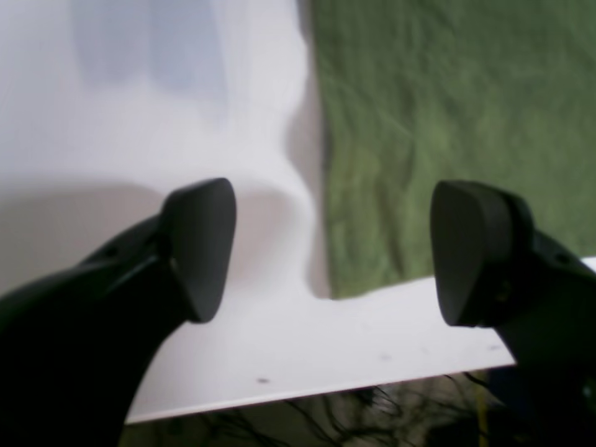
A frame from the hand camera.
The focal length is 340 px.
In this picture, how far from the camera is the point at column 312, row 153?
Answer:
approximately 5.8 in
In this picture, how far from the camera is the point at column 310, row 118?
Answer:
approximately 5.8 in
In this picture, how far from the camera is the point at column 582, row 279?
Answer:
approximately 2.2 in
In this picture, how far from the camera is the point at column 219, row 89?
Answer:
approximately 5.7 in
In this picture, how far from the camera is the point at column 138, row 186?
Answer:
approximately 5.6 in
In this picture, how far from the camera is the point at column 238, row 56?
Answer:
approximately 5.7 in
